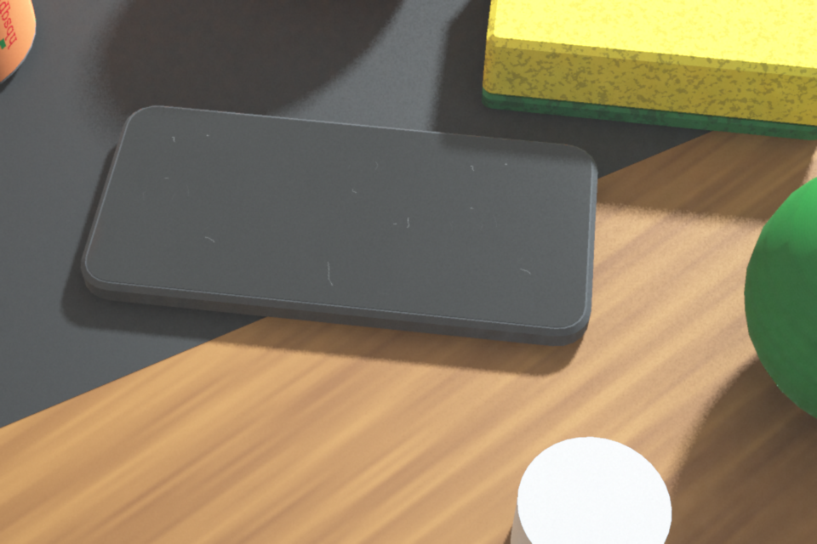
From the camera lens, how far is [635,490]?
13.05 inches

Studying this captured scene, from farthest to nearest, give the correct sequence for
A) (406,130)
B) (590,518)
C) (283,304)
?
1. (406,130)
2. (283,304)
3. (590,518)

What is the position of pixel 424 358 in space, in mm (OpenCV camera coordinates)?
(4, 24, 380)

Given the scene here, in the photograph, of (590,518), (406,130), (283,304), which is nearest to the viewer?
(590,518)

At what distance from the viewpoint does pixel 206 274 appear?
15.15 inches

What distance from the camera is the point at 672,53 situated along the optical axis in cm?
40.7

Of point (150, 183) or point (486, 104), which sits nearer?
point (150, 183)

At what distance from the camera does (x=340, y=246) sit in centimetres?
39.1

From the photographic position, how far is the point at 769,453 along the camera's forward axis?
0.36 metres

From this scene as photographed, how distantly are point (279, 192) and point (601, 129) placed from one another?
4.09 inches

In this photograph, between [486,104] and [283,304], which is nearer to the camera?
[283,304]

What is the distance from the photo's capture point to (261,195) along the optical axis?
40.1cm

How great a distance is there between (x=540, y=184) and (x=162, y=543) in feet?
0.49

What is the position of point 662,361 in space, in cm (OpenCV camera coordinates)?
(7.0, 2.5, 38.0)

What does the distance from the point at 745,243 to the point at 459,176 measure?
86mm

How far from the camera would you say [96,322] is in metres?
0.39

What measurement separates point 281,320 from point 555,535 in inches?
4.16

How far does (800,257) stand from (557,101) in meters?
0.12

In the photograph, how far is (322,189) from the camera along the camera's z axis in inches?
15.87

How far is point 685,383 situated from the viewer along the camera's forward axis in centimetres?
37.6

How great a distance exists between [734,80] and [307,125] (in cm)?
12.9

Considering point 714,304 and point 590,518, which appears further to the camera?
point 714,304

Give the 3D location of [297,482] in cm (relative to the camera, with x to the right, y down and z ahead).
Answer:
(-2.9, 5.5, 35.7)
